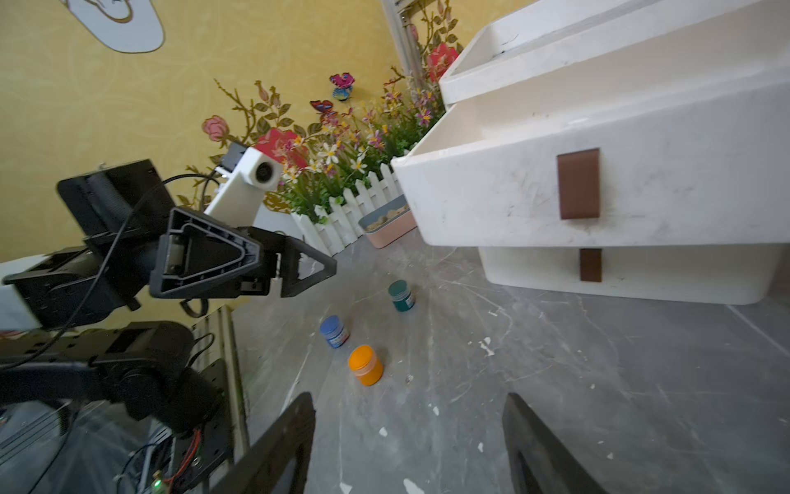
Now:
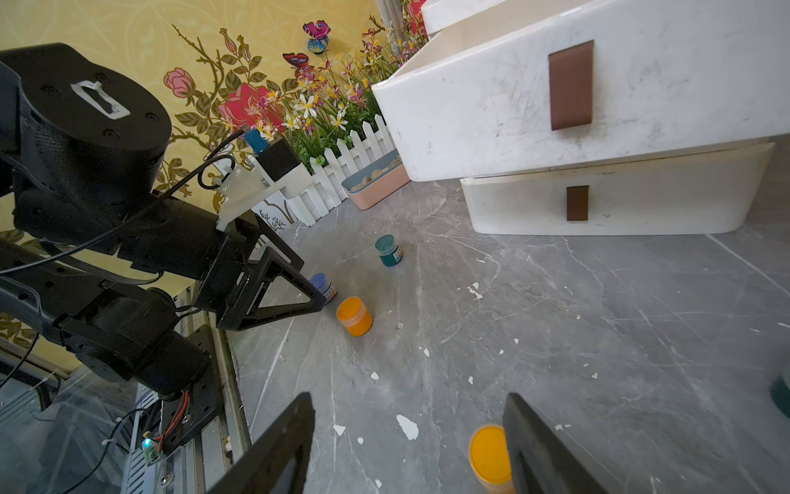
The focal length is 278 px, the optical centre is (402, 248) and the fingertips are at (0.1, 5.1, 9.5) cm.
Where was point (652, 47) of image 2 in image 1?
[656, 159]
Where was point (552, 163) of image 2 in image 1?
[562, 244]
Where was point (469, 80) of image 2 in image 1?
[481, 168]
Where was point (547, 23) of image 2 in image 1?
[554, 130]
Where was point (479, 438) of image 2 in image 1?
out of view
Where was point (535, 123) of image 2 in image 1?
[545, 209]
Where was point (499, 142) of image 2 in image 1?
[510, 221]
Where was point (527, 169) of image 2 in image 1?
[537, 246]
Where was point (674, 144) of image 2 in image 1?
[684, 240]
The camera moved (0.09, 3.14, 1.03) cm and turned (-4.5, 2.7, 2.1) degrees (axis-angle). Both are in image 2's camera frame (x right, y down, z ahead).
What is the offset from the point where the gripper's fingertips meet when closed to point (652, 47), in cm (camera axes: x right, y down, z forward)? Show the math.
Same point in image 1: (656, 159)
Lens distortion: small, but non-square pixels can throw off triangulation
Depth by eye ≈ 13.2 cm
Right of the camera ≈ 11.9 cm
Down from the camera ≈ -8.9 cm
From the fingertips = (right, down, depth) - fingertips = (11.9, -8.9, 13.2) - (0.1, 5.1, 9.5) = (11.8, -14.0, 3.7) cm
Between the fingers? no
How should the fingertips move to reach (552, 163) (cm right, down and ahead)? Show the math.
Same point in image 1: (562, 244)
Lens distortion: small, but non-square pixels can throw off triangulation
Depth by eye ≈ 18.5 cm
Right of the camera ≈ 10.0 cm
Down from the camera ≈ -5.3 cm
From the fingertips = (right, down, depth) - fingertips = (10.0, -5.3, 18.5) - (0.1, 5.1, 9.5) = (9.9, -10.4, 9.0) cm
Between the fingers? no
